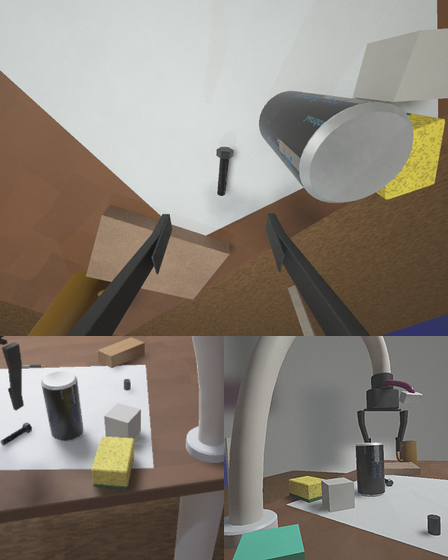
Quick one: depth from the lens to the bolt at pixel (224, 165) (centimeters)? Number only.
21.6

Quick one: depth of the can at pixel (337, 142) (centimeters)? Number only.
9.1

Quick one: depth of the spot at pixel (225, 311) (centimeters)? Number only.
220.0

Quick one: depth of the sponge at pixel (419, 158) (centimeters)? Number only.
19.1

